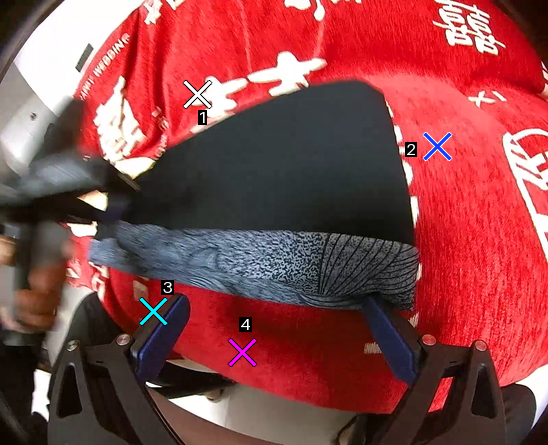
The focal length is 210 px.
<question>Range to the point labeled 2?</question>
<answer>About 13.9 cm from the camera.</answer>
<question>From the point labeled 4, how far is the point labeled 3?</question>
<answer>They're about 12.7 cm apart.</answer>
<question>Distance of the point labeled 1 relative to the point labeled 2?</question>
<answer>I get 53.6 cm.</answer>
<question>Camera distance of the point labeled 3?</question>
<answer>20.7 cm from the camera.</answer>
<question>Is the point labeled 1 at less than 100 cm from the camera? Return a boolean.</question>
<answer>true</answer>
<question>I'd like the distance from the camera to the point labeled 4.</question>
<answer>About 15.4 cm from the camera.</answer>
